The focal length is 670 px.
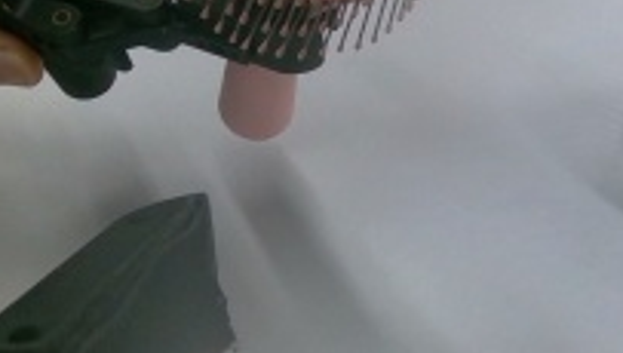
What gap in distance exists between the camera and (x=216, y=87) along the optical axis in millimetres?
374

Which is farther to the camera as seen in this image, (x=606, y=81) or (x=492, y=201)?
(x=606, y=81)

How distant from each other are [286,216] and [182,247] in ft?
0.668

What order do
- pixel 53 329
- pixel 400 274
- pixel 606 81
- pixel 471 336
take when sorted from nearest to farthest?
pixel 53 329 → pixel 471 336 → pixel 400 274 → pixel 606 81

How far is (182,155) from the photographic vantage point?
33.7 centimetres

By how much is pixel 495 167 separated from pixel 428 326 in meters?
0.084

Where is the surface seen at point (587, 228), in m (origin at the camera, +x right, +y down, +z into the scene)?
(0.107, 0.020, 0.245)

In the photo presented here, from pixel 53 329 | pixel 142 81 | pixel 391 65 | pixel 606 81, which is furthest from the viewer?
pixel 142 81

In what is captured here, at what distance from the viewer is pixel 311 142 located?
0.322 metres

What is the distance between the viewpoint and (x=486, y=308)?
23.2cm

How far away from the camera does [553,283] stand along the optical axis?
0.232m

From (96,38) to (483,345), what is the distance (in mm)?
152

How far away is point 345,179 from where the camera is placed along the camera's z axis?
0.298m

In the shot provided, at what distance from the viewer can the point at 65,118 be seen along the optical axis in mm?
383

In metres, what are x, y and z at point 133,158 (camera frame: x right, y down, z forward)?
(-0.083, -0.009, 0.343)

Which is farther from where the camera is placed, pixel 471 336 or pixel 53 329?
pixel 471 336

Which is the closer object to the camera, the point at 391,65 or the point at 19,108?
the point at 391,65

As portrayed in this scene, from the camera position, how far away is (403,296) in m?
0.245

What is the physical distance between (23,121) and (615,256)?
1.018 feet

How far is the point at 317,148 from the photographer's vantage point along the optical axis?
1.039ft

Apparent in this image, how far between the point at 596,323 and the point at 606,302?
10mm

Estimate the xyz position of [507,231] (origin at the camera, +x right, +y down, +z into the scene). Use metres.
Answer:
(0.077, 0.022, 0.254)
